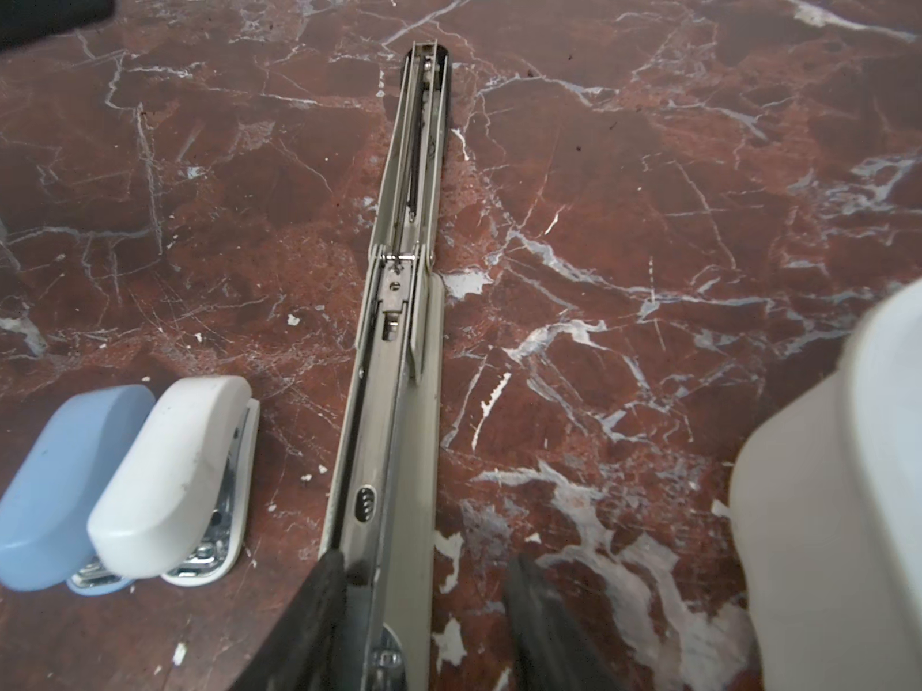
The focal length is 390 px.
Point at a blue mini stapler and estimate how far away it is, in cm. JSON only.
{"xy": [57, 485], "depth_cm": 11.0}
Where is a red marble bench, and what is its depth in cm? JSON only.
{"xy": [659, 180], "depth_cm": 19.2}
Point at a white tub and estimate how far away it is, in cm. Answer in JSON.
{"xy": [869, 479], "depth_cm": 6.7}
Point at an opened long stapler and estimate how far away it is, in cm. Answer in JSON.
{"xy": [396, 334], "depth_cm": 14.1}
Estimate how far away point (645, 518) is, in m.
0.126
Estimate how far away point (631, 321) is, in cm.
15.8
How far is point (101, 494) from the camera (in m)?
0.113
